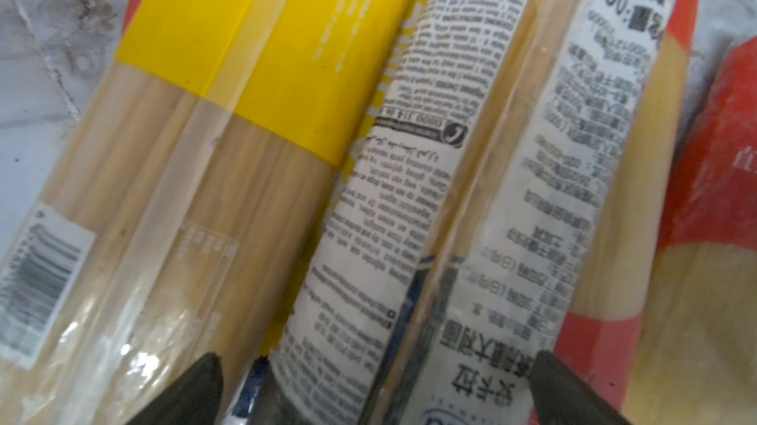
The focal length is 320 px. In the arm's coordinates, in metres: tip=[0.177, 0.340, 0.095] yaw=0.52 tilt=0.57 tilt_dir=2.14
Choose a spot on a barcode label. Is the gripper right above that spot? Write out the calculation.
Barcode label: at (37, 274)
Going straight down, the gripper lands at: (374, 370)
Gap right in the image ≈ -0.098 m
Gap up in the image ≈ 0.026 m
Image right, in the arm's axes = (cos(yaw), sin(yaw)) = (cos(0.52), sin(0.52)) = (0.868, 0.497)
Image up, in the arm's axes = (-sin(yaw), cos(yaw)) = (-0.497, 0.868)
Move = gap right × image right + gap up × image up = -0.098 × (0.868, 0.497) + 0.026 × (-0.497, 0.868) = (-0.098, -0.026) m
New position = tip + move = (0.177, 0.340) + (-0.098, -0.026) = (0.079, 0.314) m
Length of the move = √((-0.098)² + (-0.026)²) = 0.101 m
Lined up (within 0.02 m)? 0.101 ≥ 0.02, so no
